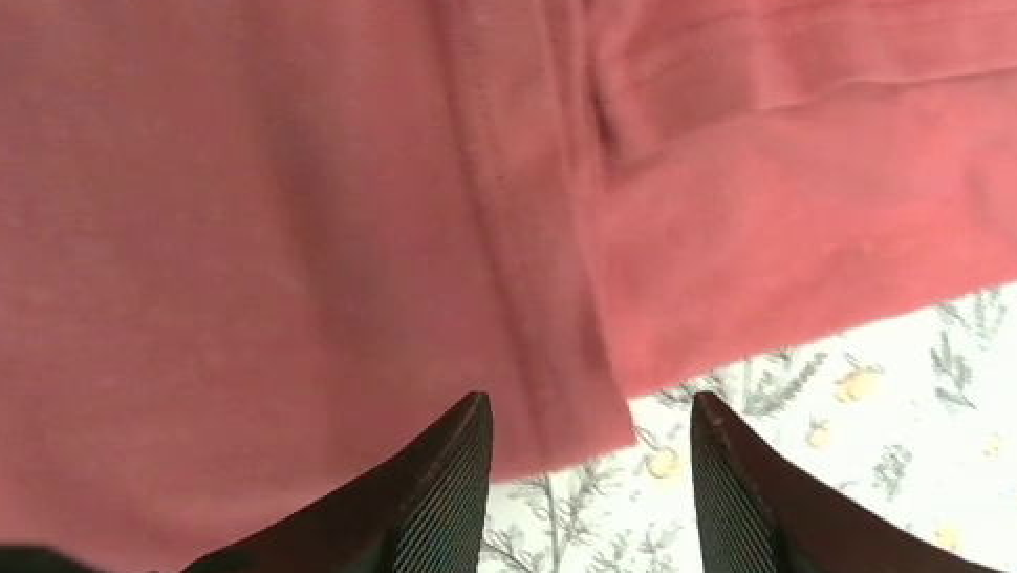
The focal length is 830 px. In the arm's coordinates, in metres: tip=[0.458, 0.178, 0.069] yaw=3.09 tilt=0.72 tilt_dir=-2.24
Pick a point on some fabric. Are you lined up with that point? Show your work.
Fabric: at (336, 99)
Going straight down, the gripper lands at: (510, 342)
Gap right in the picture ~ -0.032 m
Gap up in the picture ~ 0.053 m
Picture right, in the arm's axes = (cos(yaw), sin(yaw)) = (cos(3.09), sin(3.09)) = (-0.999, 0.052)
Picture up, in the arm's axes = (-sin(yaw), cos(yaw)) = (-0.052, -0.999)
Move = gap right * picture right + gap up * picture up = -0.032 * (-0.999, 0.052) + 0.053 * (-0.052, -0.999) = (0.029, -0.055) m
New position = tip + move = (0.458, 0.178) + (0.029, -0.055) = (0.487, 0.123) m
Distance to move = sqrt(0.029**2 + (-0.055)**2) = 0.062 m
Lined up (within 0.02 m)? 0.062 >= 0.02, so no
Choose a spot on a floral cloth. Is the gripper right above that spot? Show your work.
Floral cloth: at (1011, 420)
Going straight down, the gripper lands at: (510, 342)
Gap right in the picture ~ 0.192 m
Gap up in the picture ~ -0.063 m
Picture right, in the arm's axes = (cos(yaw), sin(yaw)) = (cos(3.09), sin(3.09)) = (-0.999, 0.052)
Picture up, in the arm's axes = (-sin(yaw), cos(yaw)) = (-0.052, -0.999)
Move = gap right * picture right + gap up * picture up = 0.192 * (-0.999, 0.052) + (-0.063) * (-0.052, -0.999) = (-0.189, 0.073) m
New position = tip + move = (0.458, 0.178) + (-0.189, 0.073) = (0.269, 0.251) m
Distance to move = sqrt((-0.189)**2 + 0.073**2) = 0.203 m
Lined up (within 0.02 m)? 0.203 >= 0.02, so no
